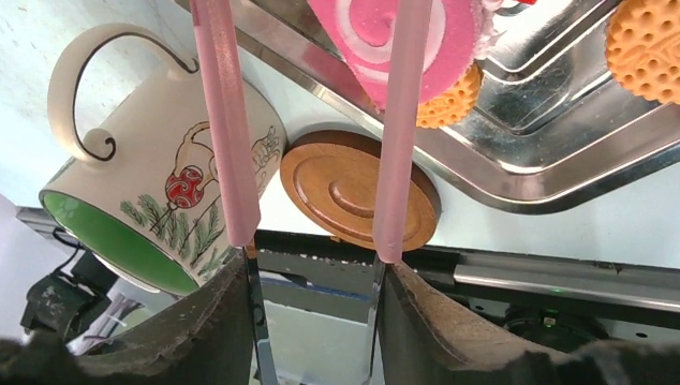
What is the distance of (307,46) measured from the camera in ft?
0.748

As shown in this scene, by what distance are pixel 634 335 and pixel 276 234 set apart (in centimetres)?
28.7

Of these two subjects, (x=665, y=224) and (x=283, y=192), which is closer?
(x=665, y=224)

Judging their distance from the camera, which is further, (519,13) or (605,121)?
(605,121)

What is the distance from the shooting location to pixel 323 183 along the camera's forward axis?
30.9 cm

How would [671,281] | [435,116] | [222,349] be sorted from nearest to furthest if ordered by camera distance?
[222,349] < [435,116] < [671,281]

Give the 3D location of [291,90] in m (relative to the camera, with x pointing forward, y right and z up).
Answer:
(0.262, -0.028, 0.058)

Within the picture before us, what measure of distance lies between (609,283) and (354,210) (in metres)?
0.166

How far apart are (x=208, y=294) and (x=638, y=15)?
0.503 feet

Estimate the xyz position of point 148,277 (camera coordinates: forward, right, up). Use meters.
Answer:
(0.291, -0.124, -0.055)

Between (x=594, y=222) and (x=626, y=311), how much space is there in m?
0.082

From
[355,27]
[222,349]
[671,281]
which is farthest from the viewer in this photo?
[671,281]

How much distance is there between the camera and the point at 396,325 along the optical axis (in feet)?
0.342

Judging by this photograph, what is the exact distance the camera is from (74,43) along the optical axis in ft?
0.650

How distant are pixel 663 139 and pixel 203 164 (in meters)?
0.205

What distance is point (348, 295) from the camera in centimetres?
45.2

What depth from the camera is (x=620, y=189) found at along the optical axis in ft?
0.740

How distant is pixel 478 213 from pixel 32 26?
329 millimetres

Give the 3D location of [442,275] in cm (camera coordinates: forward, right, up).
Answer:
(35.3, 7.7, -6.3)

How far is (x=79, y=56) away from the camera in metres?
0.195

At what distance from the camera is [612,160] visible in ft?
0.662

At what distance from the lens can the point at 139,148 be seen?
22.8cm

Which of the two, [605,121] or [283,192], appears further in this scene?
[283,192]
